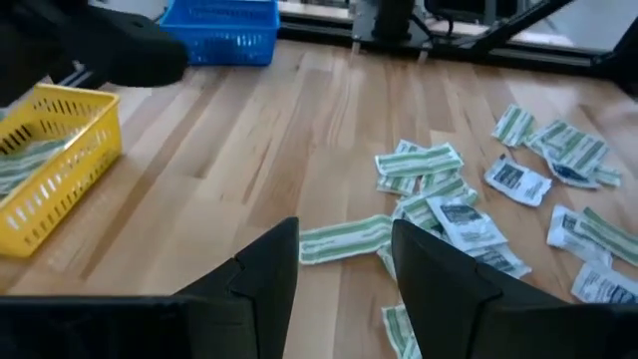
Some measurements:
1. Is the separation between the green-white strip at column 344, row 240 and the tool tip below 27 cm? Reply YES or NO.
YES.
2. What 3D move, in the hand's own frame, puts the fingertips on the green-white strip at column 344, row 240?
0.9 cm right; 8.0 cm down; 13.6 cm forward.
